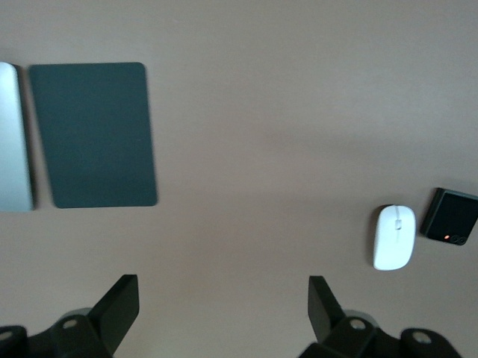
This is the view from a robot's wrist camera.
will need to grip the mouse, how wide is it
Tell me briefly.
0.065 m
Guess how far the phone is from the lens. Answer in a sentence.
It's 0.454 m away.
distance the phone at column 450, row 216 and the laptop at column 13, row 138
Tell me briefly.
Roughly 0.666 m.
